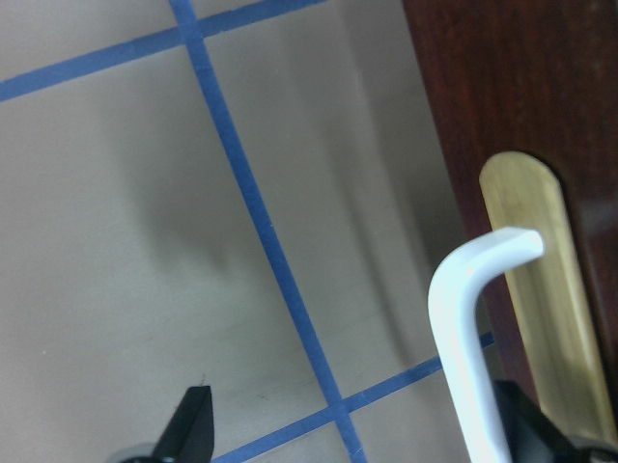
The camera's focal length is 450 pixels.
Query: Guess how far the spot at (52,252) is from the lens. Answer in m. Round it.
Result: Roughly 0.24 metres.
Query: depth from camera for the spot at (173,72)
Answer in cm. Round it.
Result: Somewhere near 25 centimetres.
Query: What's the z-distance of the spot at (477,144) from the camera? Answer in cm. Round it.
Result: Estimated at 15 centimetres.
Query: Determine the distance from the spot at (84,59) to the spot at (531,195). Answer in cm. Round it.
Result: Somewhere around 23 centimetres.
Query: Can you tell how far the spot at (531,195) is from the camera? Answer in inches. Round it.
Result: The camera is 5 inches from the spot at (531,195).
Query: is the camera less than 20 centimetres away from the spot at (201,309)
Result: Nope
